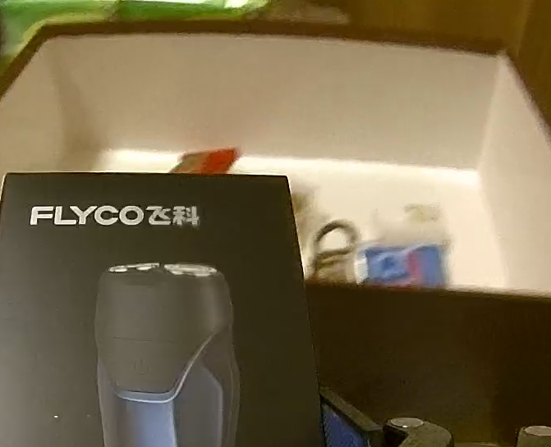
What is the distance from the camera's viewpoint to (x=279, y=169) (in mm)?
474

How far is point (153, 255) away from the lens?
5.12 inches

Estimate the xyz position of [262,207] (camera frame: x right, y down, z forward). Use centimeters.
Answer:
(-0.3, -0.4, 14.3)

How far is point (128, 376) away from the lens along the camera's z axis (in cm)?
11.3

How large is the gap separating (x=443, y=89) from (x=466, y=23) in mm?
385

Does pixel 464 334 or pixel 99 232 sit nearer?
pixel 99 232

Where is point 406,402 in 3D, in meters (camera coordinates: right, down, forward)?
(0.065, 0.083, 0.280)

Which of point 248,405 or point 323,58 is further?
point 323,58

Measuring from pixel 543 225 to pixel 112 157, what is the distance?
0.324 metres

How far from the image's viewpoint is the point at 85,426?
106mm

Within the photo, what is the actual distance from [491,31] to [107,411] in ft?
2.602

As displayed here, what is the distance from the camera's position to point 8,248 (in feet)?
0.409

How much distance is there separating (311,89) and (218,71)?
0.068m

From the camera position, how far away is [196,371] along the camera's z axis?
4.56 inches

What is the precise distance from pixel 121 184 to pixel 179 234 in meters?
0.019

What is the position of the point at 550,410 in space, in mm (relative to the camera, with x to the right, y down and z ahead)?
(143, 91, 280)

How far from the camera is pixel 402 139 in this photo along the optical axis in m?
0.465

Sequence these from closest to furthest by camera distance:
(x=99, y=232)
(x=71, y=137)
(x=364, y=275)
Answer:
(x=99, y=232) < (x=364, y=275) < (x=71, y=137)

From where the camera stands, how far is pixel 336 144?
47.1 cm

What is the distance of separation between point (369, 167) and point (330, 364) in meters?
0.246

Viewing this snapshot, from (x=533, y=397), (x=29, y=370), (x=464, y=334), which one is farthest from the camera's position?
(x=533, y=397)

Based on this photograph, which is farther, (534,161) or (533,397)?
(534,161)

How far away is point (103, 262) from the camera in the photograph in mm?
127
